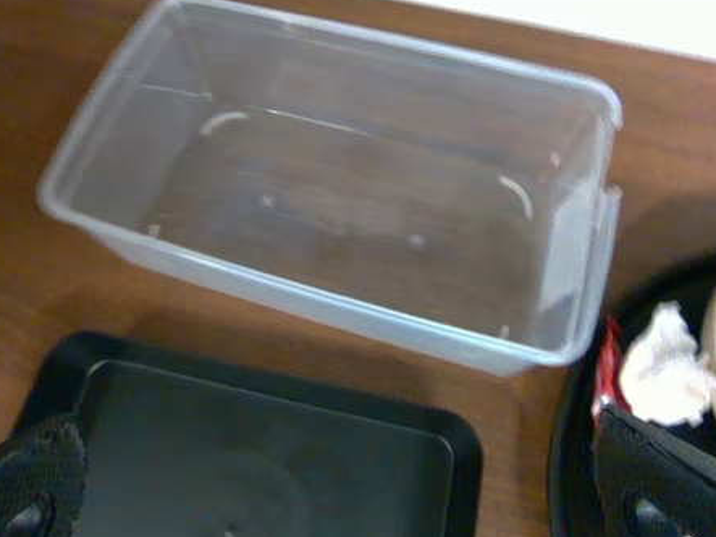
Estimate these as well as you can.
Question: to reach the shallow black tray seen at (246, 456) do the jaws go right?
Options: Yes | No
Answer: No

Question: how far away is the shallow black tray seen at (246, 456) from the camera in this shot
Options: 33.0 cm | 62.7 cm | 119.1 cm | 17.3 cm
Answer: 33.0 cm

